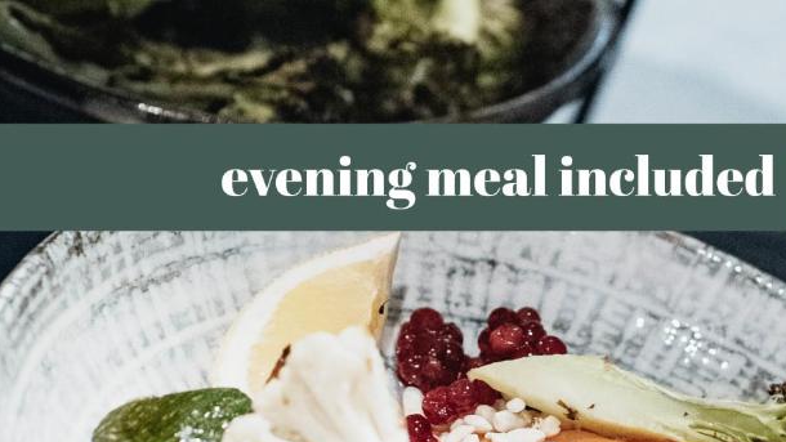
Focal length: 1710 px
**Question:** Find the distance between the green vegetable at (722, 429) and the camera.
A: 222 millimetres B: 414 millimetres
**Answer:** B

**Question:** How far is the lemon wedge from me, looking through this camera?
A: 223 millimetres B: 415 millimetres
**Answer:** B

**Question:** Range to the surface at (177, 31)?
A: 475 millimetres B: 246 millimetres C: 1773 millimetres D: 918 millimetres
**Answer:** A

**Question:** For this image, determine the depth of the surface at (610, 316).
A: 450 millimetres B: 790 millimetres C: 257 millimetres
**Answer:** A

